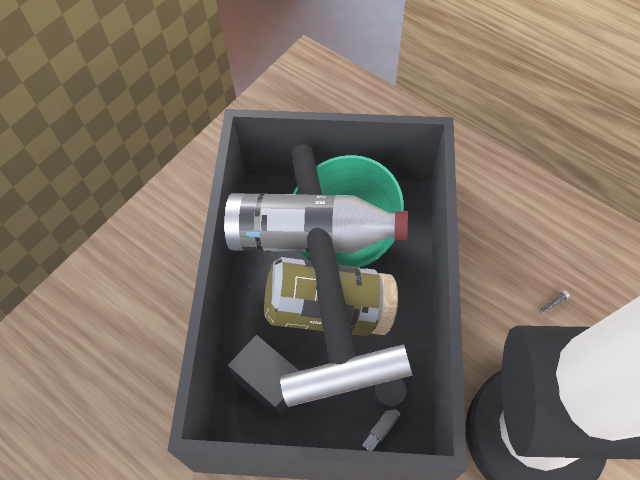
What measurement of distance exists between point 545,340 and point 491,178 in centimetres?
36.8

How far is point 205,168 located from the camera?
85.9 cm

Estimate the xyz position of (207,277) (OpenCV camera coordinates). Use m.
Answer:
(-0.112, 0.037, 0.654)

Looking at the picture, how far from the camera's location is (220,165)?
71.5cm

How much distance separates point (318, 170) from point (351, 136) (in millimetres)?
60

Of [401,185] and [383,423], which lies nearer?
[383,423]

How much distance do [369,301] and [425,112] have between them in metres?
0.363

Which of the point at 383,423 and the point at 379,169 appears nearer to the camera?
the point at 383,423

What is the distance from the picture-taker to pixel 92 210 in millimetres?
1114

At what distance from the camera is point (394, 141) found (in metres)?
0.768

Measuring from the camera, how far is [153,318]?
0.762m

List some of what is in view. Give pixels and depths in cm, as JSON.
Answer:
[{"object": "block", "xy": [262, 374], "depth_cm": 66.5}, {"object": "bottle", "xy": [305, 215], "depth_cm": 66.1}]

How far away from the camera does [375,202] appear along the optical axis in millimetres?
754

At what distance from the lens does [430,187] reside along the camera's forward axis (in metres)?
0.834

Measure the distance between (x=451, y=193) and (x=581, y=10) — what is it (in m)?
0.506

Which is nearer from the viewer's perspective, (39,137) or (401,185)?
(401,185)

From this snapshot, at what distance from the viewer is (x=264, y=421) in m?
0.700

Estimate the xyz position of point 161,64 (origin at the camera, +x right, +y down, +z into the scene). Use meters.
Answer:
(-0.254, -0.281, 1.051)
